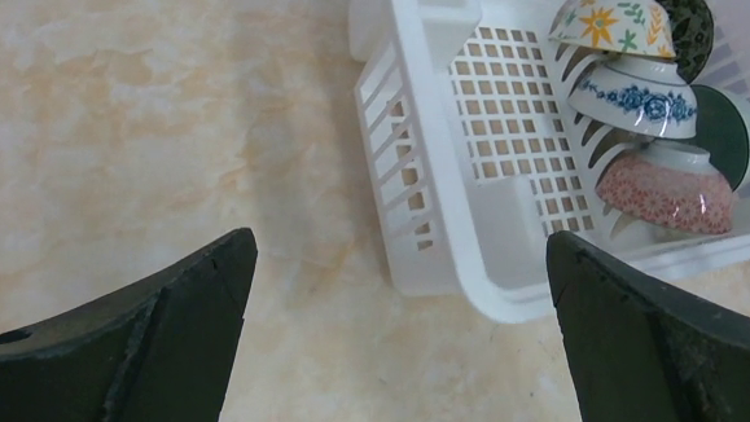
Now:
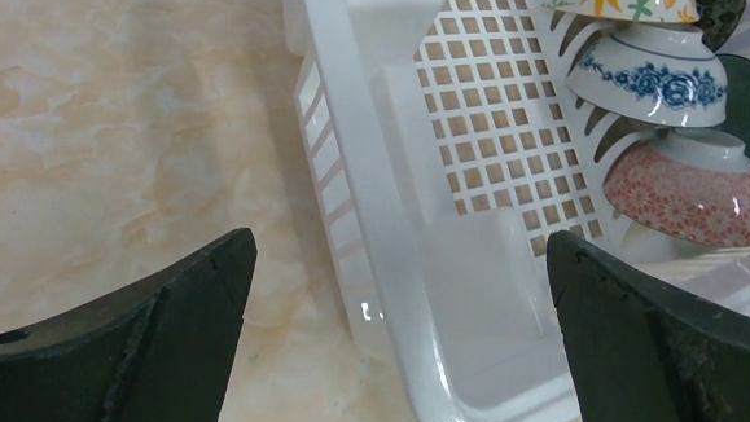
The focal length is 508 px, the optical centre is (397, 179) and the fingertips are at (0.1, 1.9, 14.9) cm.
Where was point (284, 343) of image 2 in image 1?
[336, 282]
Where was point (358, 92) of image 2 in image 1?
[427, 69]
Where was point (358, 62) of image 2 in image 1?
[427, 50]
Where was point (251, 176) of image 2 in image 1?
[317, 149]
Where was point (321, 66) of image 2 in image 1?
[404, 49]
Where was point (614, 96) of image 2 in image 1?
[606, 110]
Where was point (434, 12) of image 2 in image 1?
[471, 30]
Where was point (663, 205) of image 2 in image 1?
[643, 197]
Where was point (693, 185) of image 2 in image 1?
[667, 182]
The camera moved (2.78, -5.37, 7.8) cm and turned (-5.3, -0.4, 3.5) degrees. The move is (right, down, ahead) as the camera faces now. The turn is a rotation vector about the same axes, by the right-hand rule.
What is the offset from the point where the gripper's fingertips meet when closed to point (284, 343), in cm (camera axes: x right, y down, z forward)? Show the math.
Match in image 1: (336, 282)
Lens distortion: small
Without the rotation = (336, 282) rotated by (5.3, 0.4, -3.5) degrees = (345, 237)
Disparity in y = 237 - 343 = -106 px
Pixels from centre = 237 - 179 = 58 px
Depth = (focal length * move down - pixels from centre * move ahead) / disparity = (508 * (-5.37) - 58 * 7.8) / (-106) = (-2727.96 - 452.4) / (-106) = -3180.36 / (-106) = 30.0 cm
Right of the camera: about -6.8 cm
Down from the camera: about 9.8 cm
From the fingertips = (right, down, depth) - fingertips = (-6.8, 9.8, 30.0) - (0.1, 1.9, 14.9) = (-6.9, 7.9, 15.1) cm
Is that point where the fingertips would close? no
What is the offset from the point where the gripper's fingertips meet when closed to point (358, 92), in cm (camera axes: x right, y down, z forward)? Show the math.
Match in image 1: (427, 69)
Lens distortion: small
Without the rotation = (427, 69) rotated by (5.3, 0.4, -3.5) degrees = (423, 17)
Disparity in y = 17 - 92 = -75 px
Pixels from centre = 17 - 179 = -162 px
Depth = (focal length * move down - pixels from centre * move ahead) / disparity = (508 * (-5.37) - (-162) * 7.8) / (-75) = (-2727.96 - (-1263.6)) / (-75) = -1464.36 / (-75) = 19.5 cm
Right of the camera = (x - centre x) * depth / focal length = (358 - 397) * 19.5 / 508 = -1.5 cm
Down from the camera = (y - centre y) * depth / focal length = (92 - 179) * 19.5 / 508 = -3.3 cm
From the fingertips = (right, down, depth) - fingertips = (-1.5, -3.3, 19.5) - (0.1, 1.9, 14.9) = (-1.6, -5.2, 4.6) cm
Is that point where the fingertips would close? no
